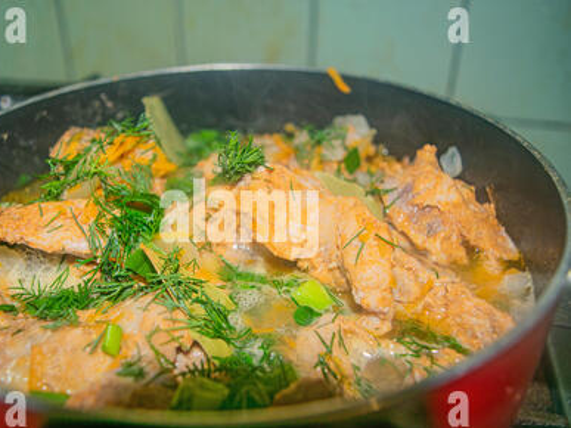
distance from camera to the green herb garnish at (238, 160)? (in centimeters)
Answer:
30.7
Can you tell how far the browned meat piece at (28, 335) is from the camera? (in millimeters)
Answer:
257
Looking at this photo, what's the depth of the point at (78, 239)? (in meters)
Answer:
0.293
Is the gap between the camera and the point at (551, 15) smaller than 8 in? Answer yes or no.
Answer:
no
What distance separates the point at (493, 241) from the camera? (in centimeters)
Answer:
30.4
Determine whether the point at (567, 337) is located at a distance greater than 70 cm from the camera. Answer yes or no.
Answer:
no
